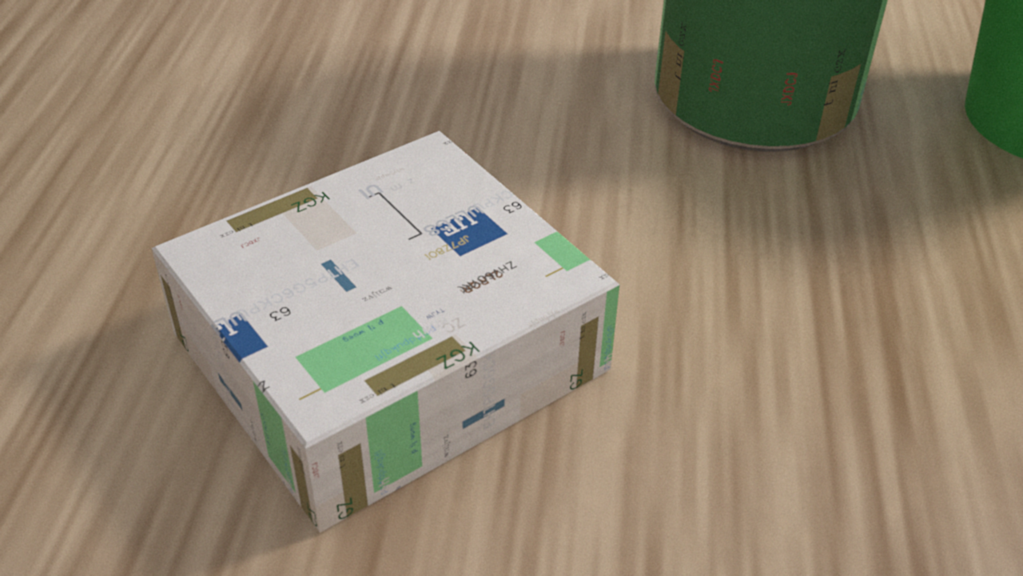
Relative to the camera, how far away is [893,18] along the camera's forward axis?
41.4 centimetres

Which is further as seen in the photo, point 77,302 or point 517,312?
point 77,302

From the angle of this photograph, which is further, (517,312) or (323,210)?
(323,210)

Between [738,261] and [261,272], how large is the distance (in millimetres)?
131

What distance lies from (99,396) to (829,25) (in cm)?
21.8

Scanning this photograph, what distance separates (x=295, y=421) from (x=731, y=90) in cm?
17.4

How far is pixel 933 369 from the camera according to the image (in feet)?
0.94

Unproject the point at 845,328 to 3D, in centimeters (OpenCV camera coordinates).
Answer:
(8.7, 1.1, 29.8)

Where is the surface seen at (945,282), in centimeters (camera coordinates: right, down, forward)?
(11.8, -0.1, 31.1)

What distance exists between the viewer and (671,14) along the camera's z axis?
1.129 feet

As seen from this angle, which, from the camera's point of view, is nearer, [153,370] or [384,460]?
[384,460]

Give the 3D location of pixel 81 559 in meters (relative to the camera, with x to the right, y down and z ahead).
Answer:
(-0.092, 0.058, 0.244)

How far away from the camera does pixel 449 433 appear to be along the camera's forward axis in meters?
0.26

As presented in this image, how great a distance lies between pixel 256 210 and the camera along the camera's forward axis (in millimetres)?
282

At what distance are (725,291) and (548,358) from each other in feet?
0.22

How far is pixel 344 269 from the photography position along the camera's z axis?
26.7cm

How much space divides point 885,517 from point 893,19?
0.736 ft

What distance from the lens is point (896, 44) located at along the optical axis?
0.40 m

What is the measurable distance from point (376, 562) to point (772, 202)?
16.3 centimetres

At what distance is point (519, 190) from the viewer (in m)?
0.34

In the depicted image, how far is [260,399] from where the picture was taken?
244 mm
